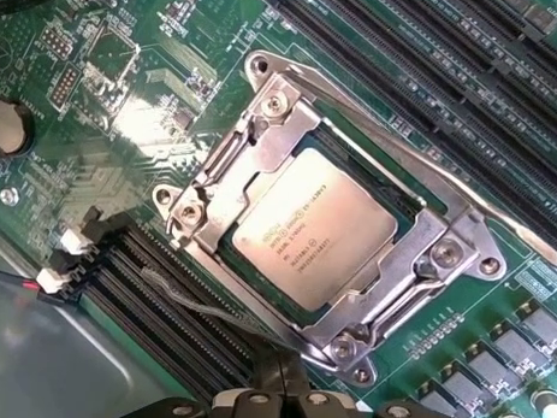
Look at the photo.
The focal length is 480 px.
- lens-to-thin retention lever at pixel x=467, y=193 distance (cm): 15
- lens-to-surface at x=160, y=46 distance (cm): 16
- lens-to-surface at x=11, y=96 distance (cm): 18
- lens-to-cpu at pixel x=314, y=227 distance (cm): 15
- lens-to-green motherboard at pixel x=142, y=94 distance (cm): 17
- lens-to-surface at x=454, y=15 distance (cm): 14
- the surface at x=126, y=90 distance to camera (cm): 17
